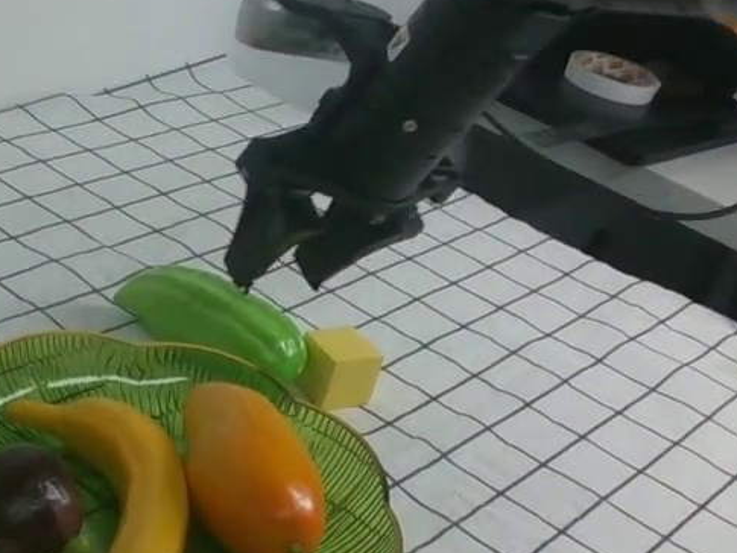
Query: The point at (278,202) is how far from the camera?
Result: 703 mm
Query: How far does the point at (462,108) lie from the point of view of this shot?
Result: 648 mm
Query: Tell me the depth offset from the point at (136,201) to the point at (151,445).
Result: -375 mm
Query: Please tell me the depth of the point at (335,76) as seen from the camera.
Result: 1424 mm
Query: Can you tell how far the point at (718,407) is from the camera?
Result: 972 mm
